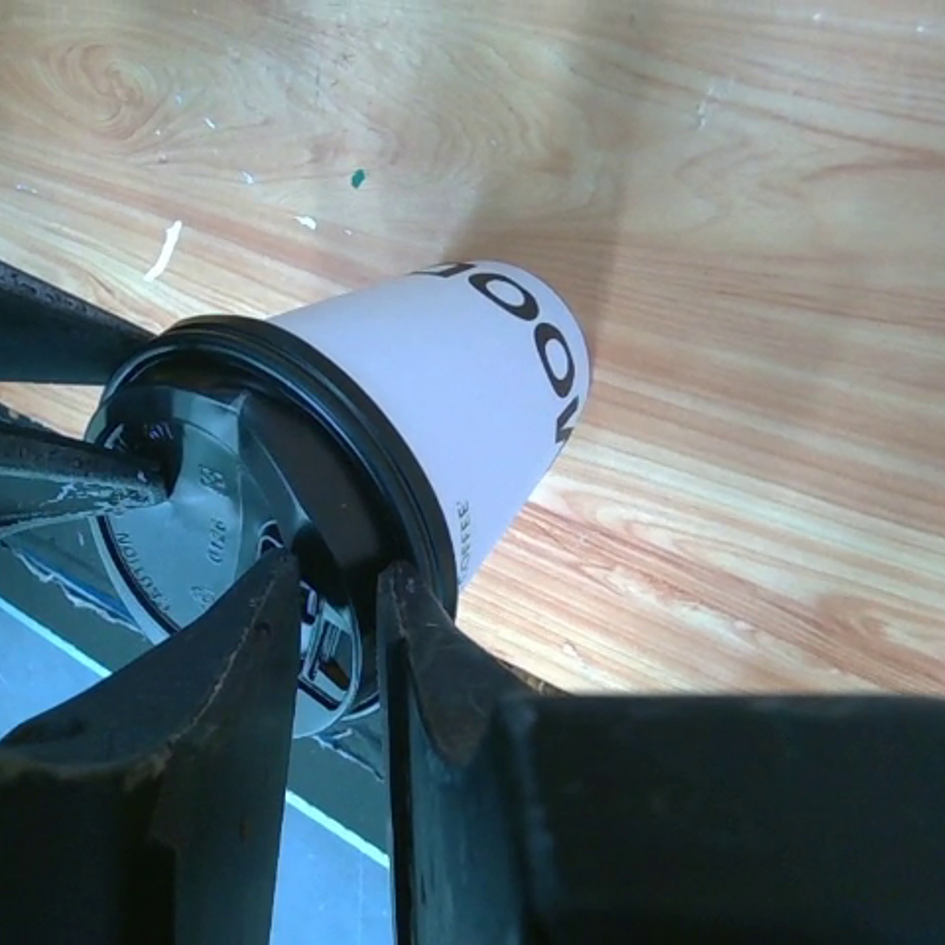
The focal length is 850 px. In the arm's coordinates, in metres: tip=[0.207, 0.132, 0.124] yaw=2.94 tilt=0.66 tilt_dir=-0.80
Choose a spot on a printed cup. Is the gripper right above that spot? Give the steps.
Printed cup: at (469, 375)
Going straight down, the gripper lands at: (338, 569)
Error right in the picture ≈ -0.001 m
Error up in the picture ≈ 0.017 m
Picture right, in the arm's axes = (cos(yaw), sin(yaw)) = (cos(2.94), sin(2.94)) = (-0.980, 0.200)
Picture up, in the arm's axes = (-sin(yaw), cos(yaw)) = (-0.200, -0.980)
Move = error right × picture right + error up × picture up = -0.001 × (-0.980, 0.200) + 0.017 × (-0.200, -0.980) = (-0.002, -0.017) m
New position = tip + move = (0.207, 0.132) + (-0.002, -0.017) = (0.205, 0.115) m
Distance to move = √((-0.002)² + (-0.017)²) = 0.017 m
Lined up (within 0.02 m)? 0.017 < 0.02, so yes
